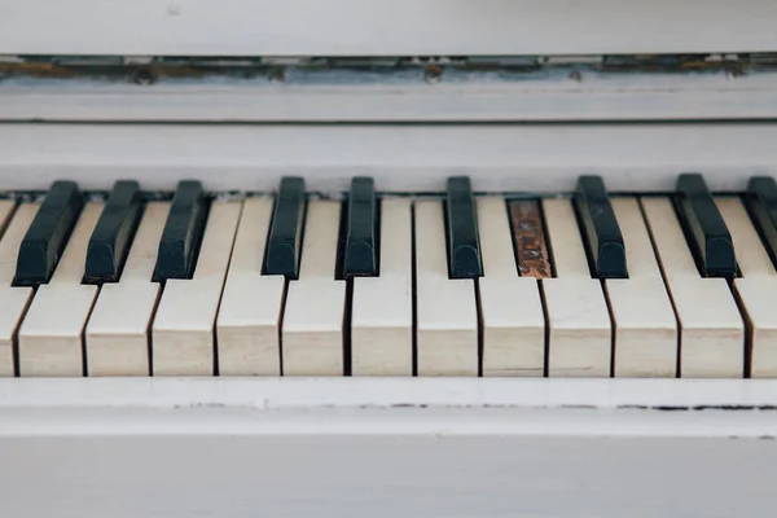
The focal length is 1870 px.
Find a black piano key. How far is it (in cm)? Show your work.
Position in the image: (48, 235)
Edges: (23, 285), (73, 181)
Span in the image = sqrt((73 - 23)^2 + (285 - 181)^2) = 115 px
Actual span: about 4.4 cm
Depth = focal length * actual span / span in the image = 1870 * 4.4 / 115 = 71.5 cm
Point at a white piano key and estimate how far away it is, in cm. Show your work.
Position in the image: (508, 301)
Edges: (490, 197), (521, 376)
Span in the image = sqrt((521 - 490)^2 + (376 - 197)^2) = 182 px
Actual span: about 6.6 cm
Depth = focal length * actual span / span in the image = 1870 * 6.6 / 182 = 67.8 cm
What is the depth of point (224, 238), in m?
0.735
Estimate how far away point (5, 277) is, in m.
0.711
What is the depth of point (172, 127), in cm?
77.6
